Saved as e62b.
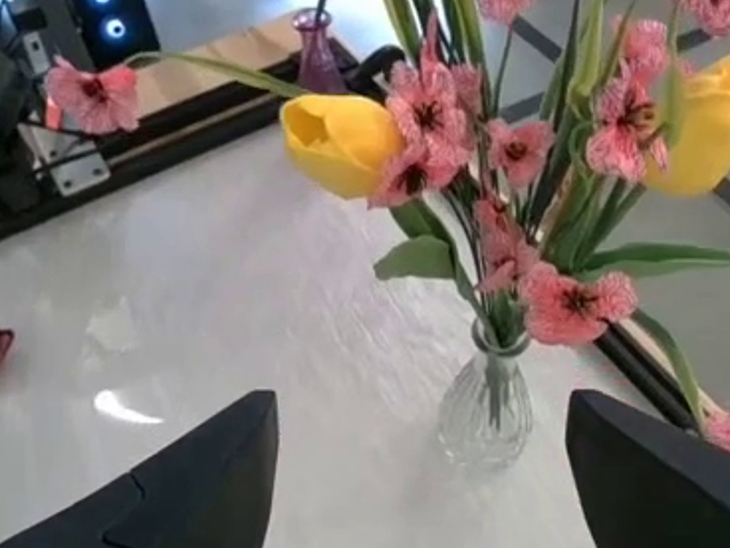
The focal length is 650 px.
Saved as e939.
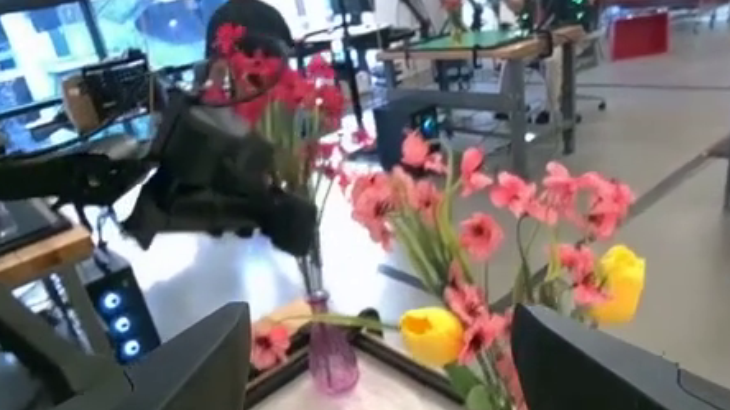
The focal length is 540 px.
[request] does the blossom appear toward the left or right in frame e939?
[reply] right
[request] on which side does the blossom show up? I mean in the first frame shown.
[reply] left
